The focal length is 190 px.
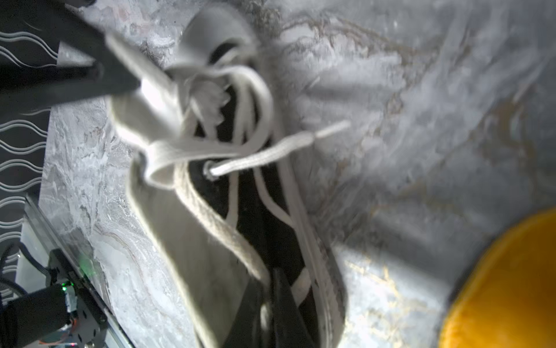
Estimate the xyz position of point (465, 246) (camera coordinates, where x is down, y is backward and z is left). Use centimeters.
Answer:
(3.8, -10.5, -10.6)

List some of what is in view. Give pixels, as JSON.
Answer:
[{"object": "tongue", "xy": [156, 93]}]

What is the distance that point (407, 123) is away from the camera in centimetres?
11.7

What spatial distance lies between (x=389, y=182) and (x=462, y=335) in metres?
0.079

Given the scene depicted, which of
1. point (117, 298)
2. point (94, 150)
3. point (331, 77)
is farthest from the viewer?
point (94, 150)

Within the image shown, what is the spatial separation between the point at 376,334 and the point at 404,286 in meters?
0.035

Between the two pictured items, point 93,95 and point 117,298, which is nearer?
point 93,95

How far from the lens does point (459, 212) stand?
0.350 feet

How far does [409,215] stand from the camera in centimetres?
11.6

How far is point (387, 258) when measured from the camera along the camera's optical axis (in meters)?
0.121

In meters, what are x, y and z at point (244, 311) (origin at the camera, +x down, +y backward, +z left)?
(0.046, -0.068, 0.009)

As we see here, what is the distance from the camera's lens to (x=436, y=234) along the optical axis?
0.363 ft

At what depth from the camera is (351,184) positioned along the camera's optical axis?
130 millimetres

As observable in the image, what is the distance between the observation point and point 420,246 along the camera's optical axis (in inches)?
4.47

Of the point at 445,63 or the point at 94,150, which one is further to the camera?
the point at 94,150

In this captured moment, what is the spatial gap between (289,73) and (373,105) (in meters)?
0.065

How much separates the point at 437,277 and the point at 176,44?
0.927 ft

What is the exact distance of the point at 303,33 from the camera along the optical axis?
14.7 cm
